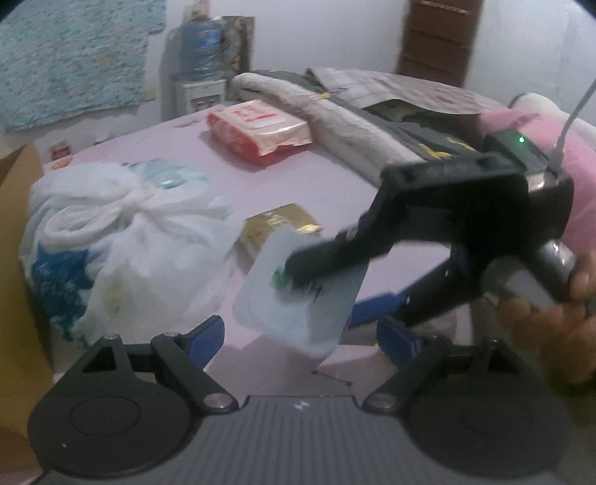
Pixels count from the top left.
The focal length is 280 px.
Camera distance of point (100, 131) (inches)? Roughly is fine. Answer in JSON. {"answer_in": 50}
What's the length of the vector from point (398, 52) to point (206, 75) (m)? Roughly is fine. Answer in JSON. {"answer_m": 2.01}
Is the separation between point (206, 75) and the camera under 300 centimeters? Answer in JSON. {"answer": true}
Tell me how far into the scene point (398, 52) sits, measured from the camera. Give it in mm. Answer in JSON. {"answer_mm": 2155}
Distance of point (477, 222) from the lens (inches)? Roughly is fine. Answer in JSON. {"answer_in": 4}
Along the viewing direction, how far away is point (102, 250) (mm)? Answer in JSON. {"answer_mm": 158}
